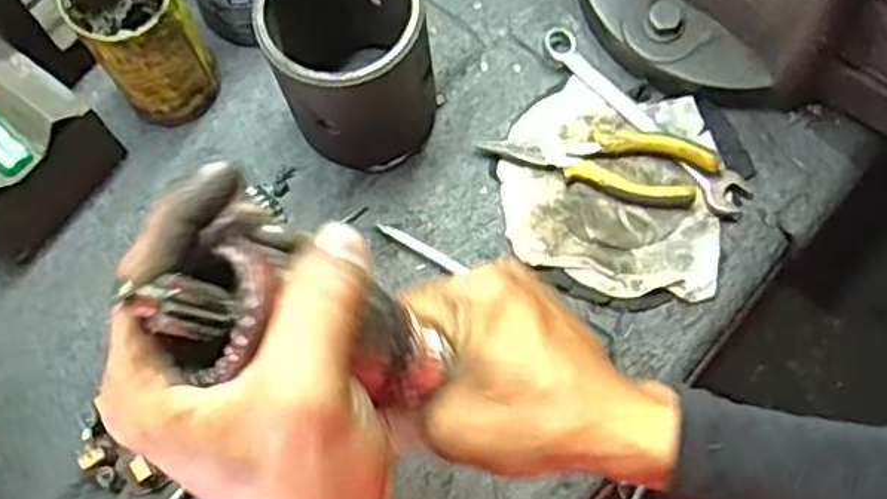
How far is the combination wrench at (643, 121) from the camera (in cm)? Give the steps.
Edges: (550, 29), (740, 208)
Real span across the view: about 20.1 cm
Span in the image = sqrt((740 - 550)^2 + (208 - 29)^2) = 261 px
Focal length: about 830 px
Depth = focal length * real span / span in the image = 830 * 20.1 / 261 = 63.9 cm
